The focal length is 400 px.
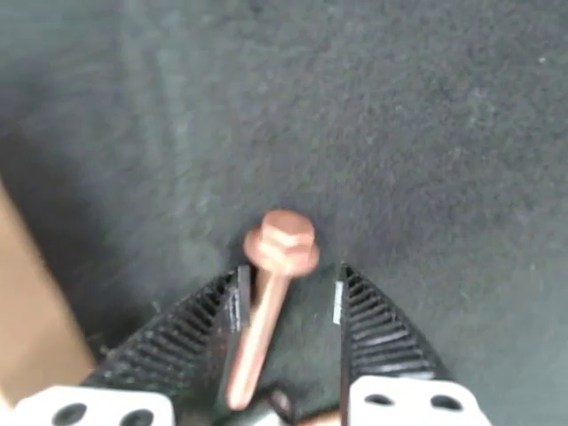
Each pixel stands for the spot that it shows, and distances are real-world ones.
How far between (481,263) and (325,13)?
0.09m

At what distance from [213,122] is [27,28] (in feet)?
0.13

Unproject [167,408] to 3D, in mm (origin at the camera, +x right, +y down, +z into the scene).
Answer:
(-19, 35, 71)

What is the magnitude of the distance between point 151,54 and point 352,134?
4.8 centimetres

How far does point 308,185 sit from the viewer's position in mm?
103

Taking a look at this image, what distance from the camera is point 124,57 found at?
8.0 cm

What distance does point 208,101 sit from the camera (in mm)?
88

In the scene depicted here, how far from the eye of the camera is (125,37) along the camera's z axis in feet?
0.26

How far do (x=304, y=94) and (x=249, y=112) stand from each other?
0.042 feet

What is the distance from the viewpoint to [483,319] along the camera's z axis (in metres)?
0.14

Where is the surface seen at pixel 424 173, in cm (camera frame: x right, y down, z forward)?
(3.9, -0.8, 10.7)

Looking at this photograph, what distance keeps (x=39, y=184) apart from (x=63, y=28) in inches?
1.39

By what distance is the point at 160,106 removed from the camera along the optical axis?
8.7 cm

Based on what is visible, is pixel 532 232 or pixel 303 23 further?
pixel 532 232

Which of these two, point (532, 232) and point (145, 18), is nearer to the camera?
point (145, 18)

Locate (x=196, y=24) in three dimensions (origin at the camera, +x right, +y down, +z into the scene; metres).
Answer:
(-0.015, -0.035, 0.079)

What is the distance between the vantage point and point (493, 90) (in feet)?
0.32

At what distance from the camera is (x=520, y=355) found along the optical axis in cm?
15.1

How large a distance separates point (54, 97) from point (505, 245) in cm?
12.6

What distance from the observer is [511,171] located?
0.362 feet
